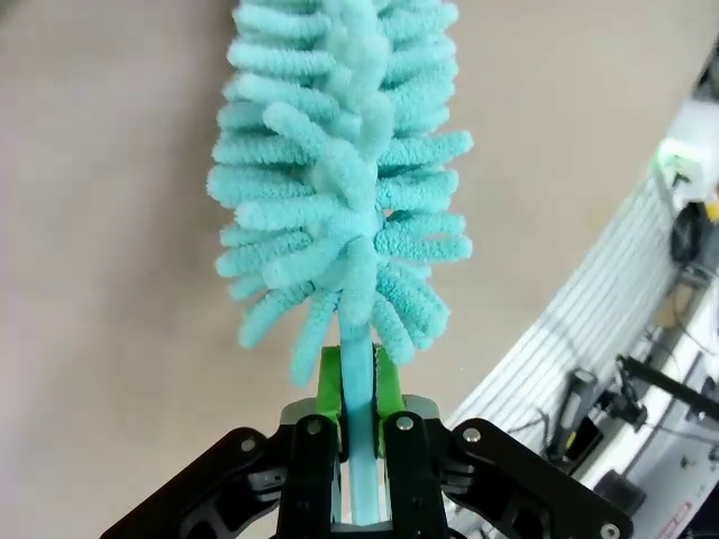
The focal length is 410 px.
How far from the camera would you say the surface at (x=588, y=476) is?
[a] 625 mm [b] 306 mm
[a]
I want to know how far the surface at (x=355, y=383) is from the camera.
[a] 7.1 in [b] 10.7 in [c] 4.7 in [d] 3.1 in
[c]
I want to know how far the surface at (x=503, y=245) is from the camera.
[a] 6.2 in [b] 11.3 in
[b]
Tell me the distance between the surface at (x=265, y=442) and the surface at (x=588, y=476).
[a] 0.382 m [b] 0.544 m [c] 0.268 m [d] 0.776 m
[d]
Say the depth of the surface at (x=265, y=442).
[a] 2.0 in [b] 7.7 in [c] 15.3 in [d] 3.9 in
[d]
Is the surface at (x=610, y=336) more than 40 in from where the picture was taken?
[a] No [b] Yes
[a]
